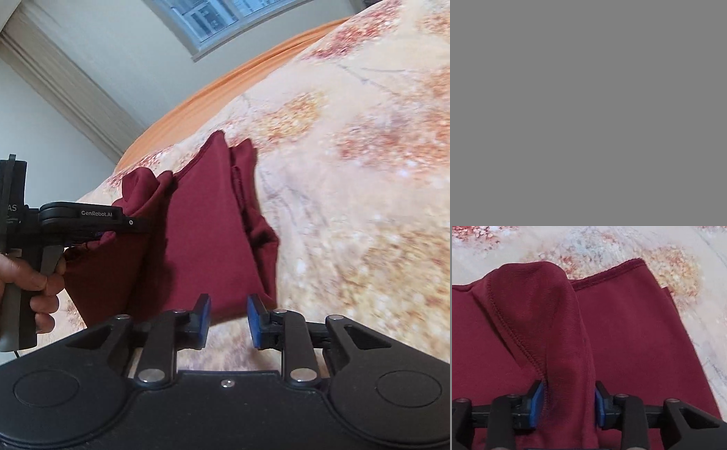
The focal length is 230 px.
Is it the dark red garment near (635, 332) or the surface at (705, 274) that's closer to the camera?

the dark red garment near (635, 332)

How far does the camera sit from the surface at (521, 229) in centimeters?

around 27 centimeters

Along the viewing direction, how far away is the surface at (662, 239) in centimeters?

around 38 centimeters

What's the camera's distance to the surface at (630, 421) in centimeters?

around 8 centimeters

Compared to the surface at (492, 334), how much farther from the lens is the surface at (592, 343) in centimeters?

around 6 centimeters

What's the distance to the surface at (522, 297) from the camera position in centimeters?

around 14 centimeters

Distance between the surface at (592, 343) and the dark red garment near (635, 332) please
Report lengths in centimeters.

around 5 centimeters

